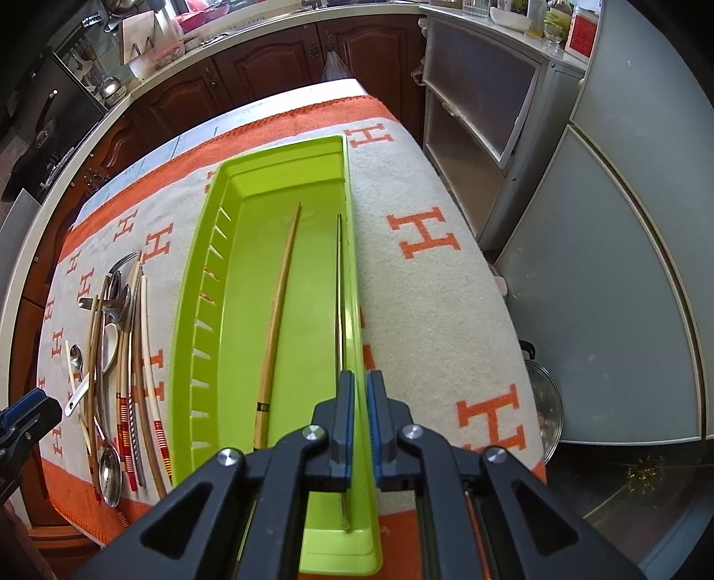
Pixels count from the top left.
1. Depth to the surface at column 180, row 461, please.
~12cm
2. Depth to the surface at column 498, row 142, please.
~50cm
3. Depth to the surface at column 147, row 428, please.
~16cm
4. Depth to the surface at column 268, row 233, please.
~22cm
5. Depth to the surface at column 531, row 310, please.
~60cm
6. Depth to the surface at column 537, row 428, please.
~14cm
